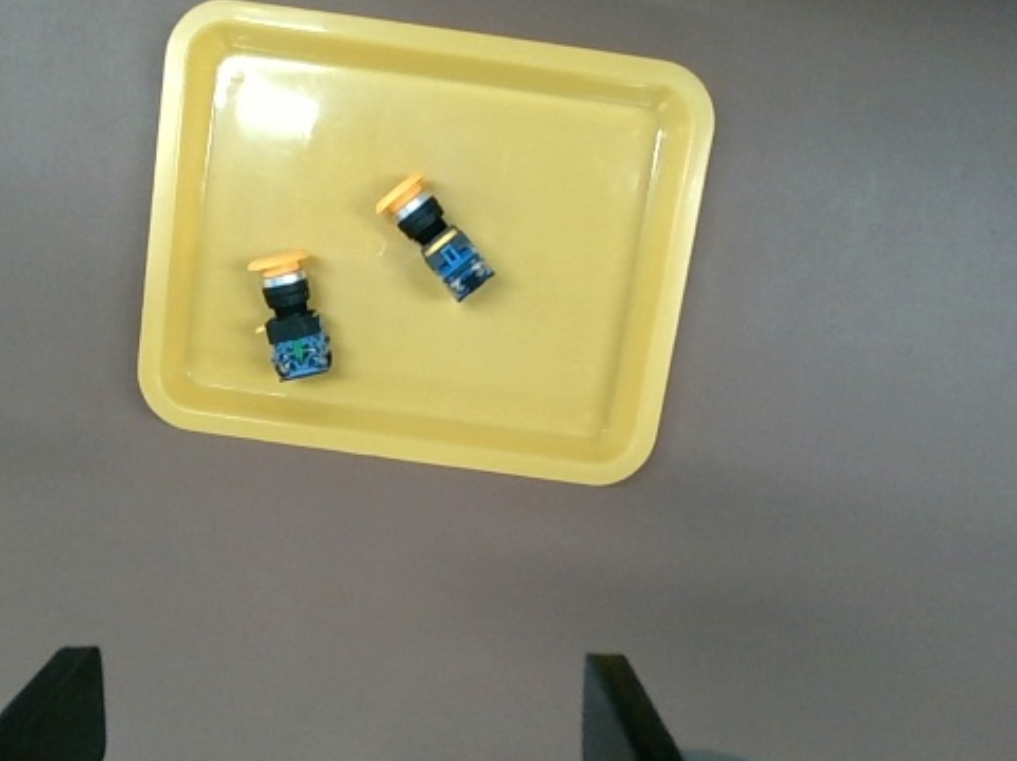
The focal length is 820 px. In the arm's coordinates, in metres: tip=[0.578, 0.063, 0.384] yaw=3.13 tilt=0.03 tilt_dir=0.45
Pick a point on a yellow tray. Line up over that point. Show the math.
Yellow tray: pixel (561, 153)
Where the gripper would land: (397, 387)
Offset right in the picture: about 0.106 m
Offset up in the picture: about 0.152 m
Picture right, in the arm's axes = (cos(yaw), sin(yaw)) = (cos(3.13), sin(3.13)) = (-1.000, 0.012)
Picture up, in the arm's axes = (-sin(yaw), cos(yaw)) = (-0.012, -1.000)
Move = offset right * picture right + offset up * picture up = 0.106 * (-1.000, 0.012) + 0.152 * (-0.012, -1.000) = (-0.108, -0.151) m
New position = tip + move = (0.578, 0.063) + (-0.108, -0.151) = (0.470, -0.088) m
Length of the move = sqrt((-0.108)^2 + (-0.151)^2) = 0.186 m
Lined up already (within 0.02 m)? 0.186 >= 0.02, so no
